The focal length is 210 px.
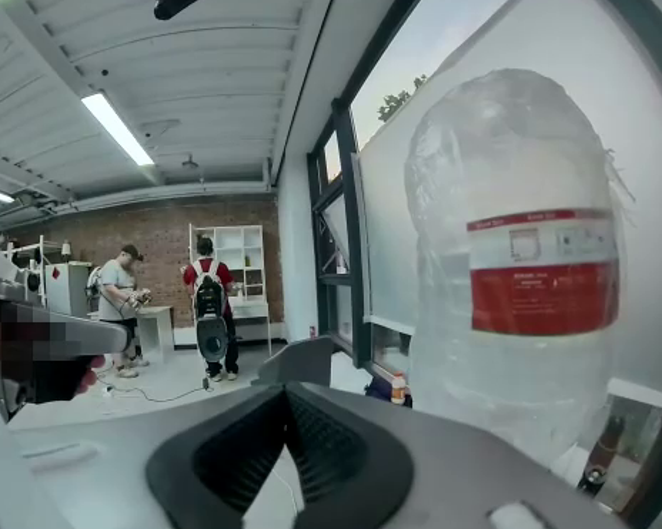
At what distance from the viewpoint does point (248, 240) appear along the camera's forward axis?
3215 millimetres

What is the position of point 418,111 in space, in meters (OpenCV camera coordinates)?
(0.490, -0.790, 1.005)

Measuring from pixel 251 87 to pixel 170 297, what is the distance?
3220mm

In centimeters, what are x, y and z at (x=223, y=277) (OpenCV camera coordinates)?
(-117.2, 13.7, 215.0)

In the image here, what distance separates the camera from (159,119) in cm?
162.2

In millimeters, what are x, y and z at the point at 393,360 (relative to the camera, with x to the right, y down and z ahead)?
(445, 647, 1421)

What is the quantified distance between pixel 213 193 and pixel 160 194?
0.861 metres

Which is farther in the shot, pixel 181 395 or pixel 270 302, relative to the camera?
pixel 270 302

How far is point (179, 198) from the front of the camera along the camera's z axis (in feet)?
9.694

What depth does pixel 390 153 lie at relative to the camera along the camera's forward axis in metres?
1.290

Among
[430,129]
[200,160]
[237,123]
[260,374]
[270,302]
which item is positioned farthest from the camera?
[270,302]

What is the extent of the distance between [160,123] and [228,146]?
96.5 centimetres

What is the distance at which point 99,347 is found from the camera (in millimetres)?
106

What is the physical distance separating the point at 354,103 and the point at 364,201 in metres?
0.884

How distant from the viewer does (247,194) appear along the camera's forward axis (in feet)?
11.113

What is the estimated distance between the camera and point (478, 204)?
0.188 m

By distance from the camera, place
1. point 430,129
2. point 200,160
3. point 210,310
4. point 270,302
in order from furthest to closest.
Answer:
1. point 270,302
2. point 200,160
3. point 210,310
4. point 430,129

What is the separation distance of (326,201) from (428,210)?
2.111m

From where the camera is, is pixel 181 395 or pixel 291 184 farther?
pixel 291 184

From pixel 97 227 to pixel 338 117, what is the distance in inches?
165.06

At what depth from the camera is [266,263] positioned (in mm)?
3441

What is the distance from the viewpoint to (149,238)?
2.754 meters

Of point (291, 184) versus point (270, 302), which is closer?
point (291, 184)
